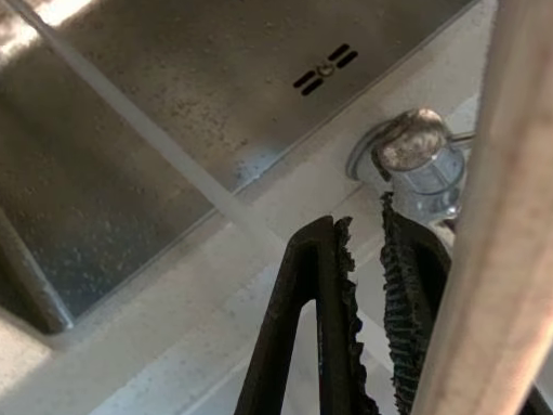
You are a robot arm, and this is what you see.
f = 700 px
Query: Tell me the distance from the viewpoint to the point at (400, 132). (Unit: m)
Result: 0.475 m
Query: Tell me how far into the scene the point at (137, 121) sits, measured from the camera. (Unit: m)
Result: 0.492 m
Query: For the log: distance between the point at (90, 281) and the point at (195, 299) (m)?
Result: 0.076 m
Query: Based on this photo, what's the distance between the point at (28, 284) and the point at (66, 303) (m)?
Result: 0.029 m
Query: What's the range from the camera to the point at (1, 2) (m)?
Result: 0.497 m
Query: If I drew a straight line from the point at (1, 2) to the point at (137, 121), how long would it be (m)?
Result: 0.125 m
Query: Depth estimate for the point at (28, 284), please. (Unit: m)
Result: 0.450 m
Query: I want to know how far the point at (66, 303) is from the camera. (Unit: m)
Result: 0.445 m
